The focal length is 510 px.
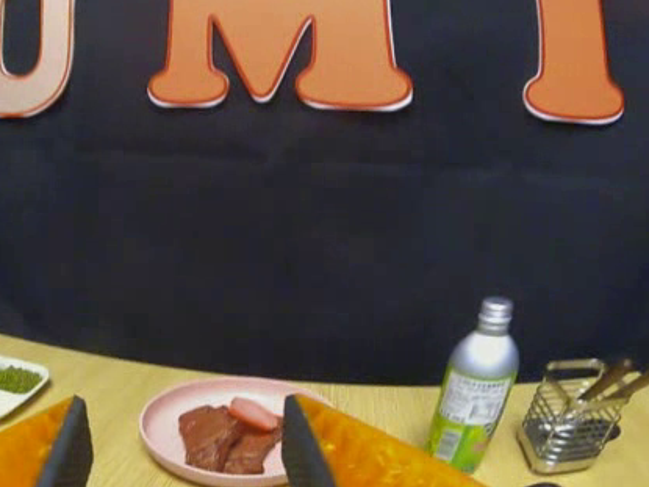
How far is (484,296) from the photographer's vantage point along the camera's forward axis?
2.103ft

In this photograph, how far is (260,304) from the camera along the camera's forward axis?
2.269ft

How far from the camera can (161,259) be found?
707mm

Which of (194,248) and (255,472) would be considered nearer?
(255,472)

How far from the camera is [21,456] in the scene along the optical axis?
0.097 metres

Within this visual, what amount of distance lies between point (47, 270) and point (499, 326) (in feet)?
2.316

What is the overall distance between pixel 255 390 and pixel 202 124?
396 millimetres

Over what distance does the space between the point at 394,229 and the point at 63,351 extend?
0.465 metres

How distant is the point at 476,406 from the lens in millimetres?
359

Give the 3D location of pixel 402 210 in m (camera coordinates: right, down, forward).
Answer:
(0.099, -0.045, 0.636)

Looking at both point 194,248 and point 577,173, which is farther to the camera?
point 194,248

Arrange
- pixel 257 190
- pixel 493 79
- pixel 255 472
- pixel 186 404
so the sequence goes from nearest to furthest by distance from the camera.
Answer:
pixel 255 472 < pixel 186 404 < pixel 493 79 < pixel 257 190

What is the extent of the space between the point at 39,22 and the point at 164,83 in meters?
0.278

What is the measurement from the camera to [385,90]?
606 millimetres

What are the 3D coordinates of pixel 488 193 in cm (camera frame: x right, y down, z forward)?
(20.7, -6.5, 61.7)

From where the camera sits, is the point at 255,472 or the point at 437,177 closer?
the point at 255,472

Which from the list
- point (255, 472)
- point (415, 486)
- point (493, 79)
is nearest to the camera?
point (415, 486)

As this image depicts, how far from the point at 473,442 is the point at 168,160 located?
55.1 cm

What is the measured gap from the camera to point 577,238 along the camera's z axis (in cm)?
61.4

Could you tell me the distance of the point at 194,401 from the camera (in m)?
0.503

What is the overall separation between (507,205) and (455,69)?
19.9 cm

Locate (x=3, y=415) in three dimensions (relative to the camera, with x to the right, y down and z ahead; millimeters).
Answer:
(-300, 208, 410)

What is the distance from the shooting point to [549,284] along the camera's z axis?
2.053 feet
